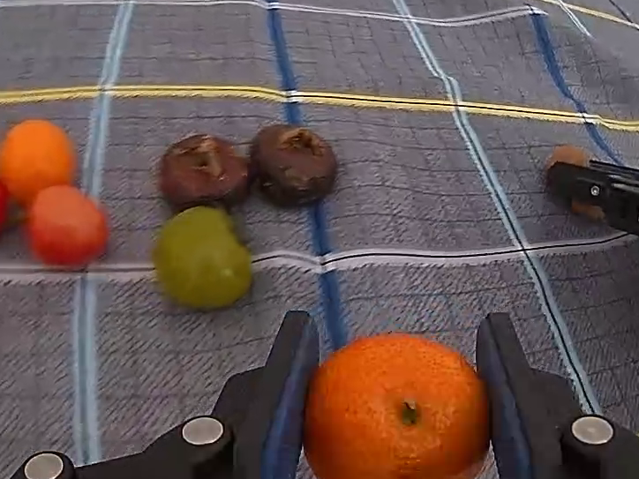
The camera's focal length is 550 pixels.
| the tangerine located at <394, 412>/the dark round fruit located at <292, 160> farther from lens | The dark round fruit. |
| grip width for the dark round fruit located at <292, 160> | 1.5 in. |
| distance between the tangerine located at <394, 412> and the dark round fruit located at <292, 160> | 6.4 in. |
